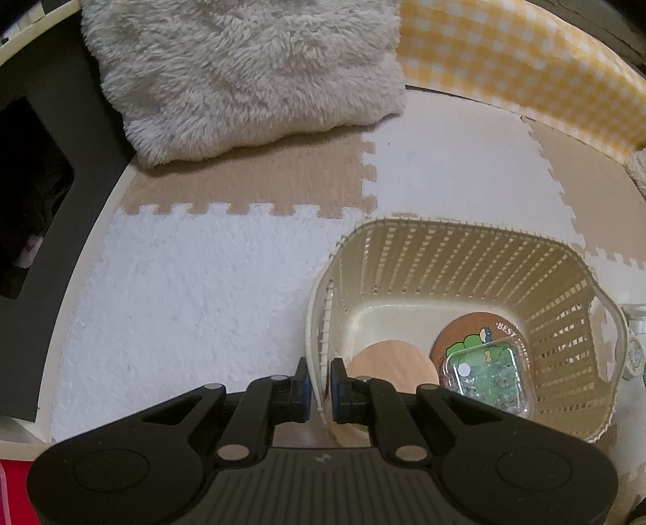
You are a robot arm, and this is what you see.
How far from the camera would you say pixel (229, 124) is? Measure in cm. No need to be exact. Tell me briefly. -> Close to 27 cm.
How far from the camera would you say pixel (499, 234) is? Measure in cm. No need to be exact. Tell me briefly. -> Close to 17 cm.
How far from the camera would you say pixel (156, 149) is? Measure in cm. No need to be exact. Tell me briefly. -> Close to 28 cm.
